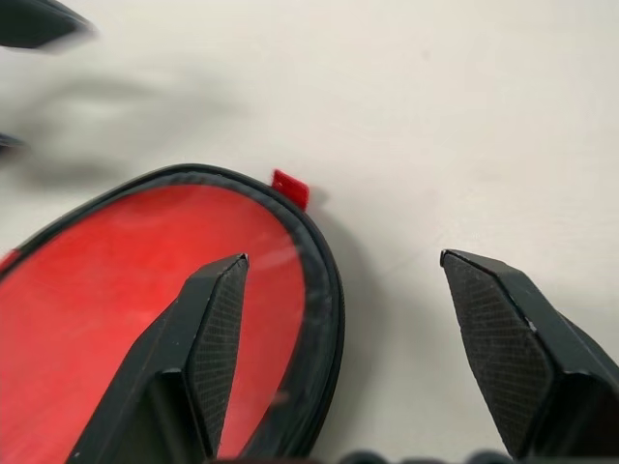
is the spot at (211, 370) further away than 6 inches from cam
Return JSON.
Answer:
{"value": false}
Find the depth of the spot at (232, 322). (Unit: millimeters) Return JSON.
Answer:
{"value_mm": 86}
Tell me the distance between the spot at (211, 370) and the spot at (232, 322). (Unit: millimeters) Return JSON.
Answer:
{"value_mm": 16}
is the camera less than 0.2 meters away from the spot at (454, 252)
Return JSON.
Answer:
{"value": true}
